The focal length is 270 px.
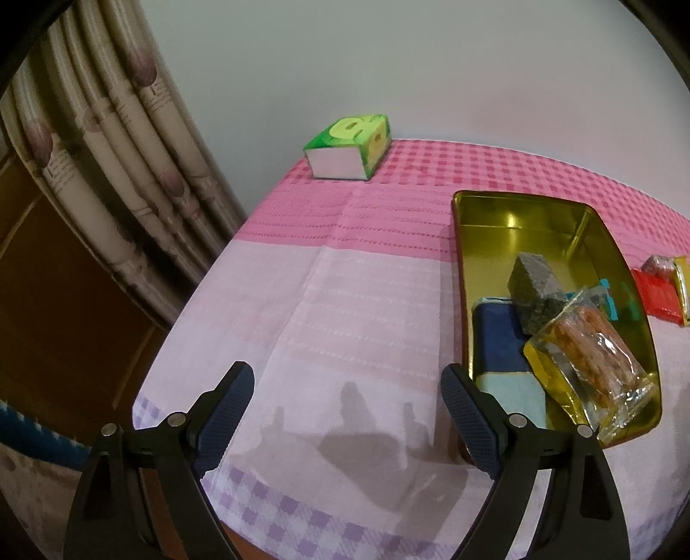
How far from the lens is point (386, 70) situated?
0.324 metres

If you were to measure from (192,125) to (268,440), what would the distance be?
0.757 meters

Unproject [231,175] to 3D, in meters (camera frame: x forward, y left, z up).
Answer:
(0.658, 0.326, 0.330)

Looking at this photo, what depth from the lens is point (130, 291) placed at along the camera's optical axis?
0.512 m

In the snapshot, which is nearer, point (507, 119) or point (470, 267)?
point (470, 267)

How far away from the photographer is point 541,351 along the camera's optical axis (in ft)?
0.471

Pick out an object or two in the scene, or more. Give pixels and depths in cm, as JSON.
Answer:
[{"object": "grey block", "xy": [533, 289], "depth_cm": 14.8}, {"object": "gold-lined tin", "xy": [518, 207], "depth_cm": 22.0}, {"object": "blue packet", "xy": [500, 340], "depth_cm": 16.6}, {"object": "green tissue box", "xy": [349, 144], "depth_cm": 31.7}]

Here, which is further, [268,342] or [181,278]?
[181,278]

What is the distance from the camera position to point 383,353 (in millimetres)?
202

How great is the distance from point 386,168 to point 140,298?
0.661m

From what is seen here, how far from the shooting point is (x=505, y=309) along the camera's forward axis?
179 mm

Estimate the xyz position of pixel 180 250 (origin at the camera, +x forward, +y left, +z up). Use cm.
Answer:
(62.1, 45.0, 11.0)

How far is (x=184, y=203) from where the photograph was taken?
599 mm

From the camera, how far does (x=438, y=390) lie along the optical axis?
173 millimetres

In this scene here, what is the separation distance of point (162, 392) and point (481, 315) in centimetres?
31.2

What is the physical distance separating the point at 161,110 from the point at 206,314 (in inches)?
23.45

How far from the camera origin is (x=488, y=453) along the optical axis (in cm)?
6.1

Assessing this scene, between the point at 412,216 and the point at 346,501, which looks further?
the point at 412,216
